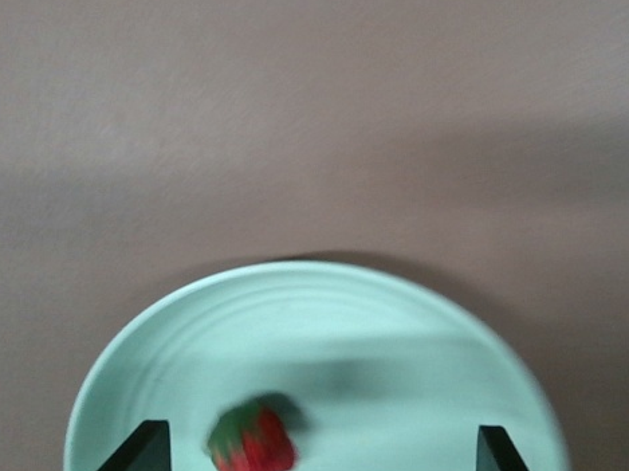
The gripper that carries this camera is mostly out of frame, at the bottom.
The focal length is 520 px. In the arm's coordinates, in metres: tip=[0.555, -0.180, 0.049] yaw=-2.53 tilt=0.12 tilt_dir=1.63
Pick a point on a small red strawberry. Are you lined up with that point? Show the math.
Small red strawberry: at (250, 444)
Going straight down, the gripper lands at: (339, 385)
Gap right in the picture ≈ -0.033 m
Gap up in the picture ≈ -0.014 m
Picture right, in the arm's axes = (cos(yaw), sin(yaw)) = (cos(-2.53), sin(-2.53)) = (-0.819, -0.574)
Picture up, in the arm's axes = (-sin(yaw), cos(yaw)) = (0.574, -0.819)
Move = gap right × picture right + gap up × picture up = -0.033 × (-0.819, -0.574) + (-0.014) × (0.574, -0.819) = (0.019, 0.030) m
Goal = tip + move = (0.555, -0.180) + (0.019, 0.030) = (0.574, -0.150) m
Distance to move = √(0.019² + 0.030²) = 0.036 m
Lined up (within 0.02 m)? 0.036 ≥ 0.02, so no
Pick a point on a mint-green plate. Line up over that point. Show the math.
Mint-green plate: at (393, 372)
Going straight down, the gripper lands at: (339, 385)
Gap right in the picture ≈ 0.022 m
Gap up in the picture ≈ 0.007 m
Picture right, in the arm's axes = (cos(yaw), sin(yaw)) = (cos(-2.53), sin(-2.53)) = (-0.819, -0.574)
Picture up, in the arm's axes = (-sin(yaw), cos(yaw)) = (0.574, -0.819)
Move = gap right × picture right + gap up × picture up = 0.022 × (-0.819, -0.574) + 0.007 × (0.574, -0.819) = (-0.014, -0.018) m
Goal = tip + move = (0.555, -0.180) + (-0.014, -0.018) = (0.541, -0.198) m
Distance to move = √((-0.014)² + (-0.018)²) = 0.023 m
Already lined up (within 0.02 m)? 0.023 ≥ 0.02, so no
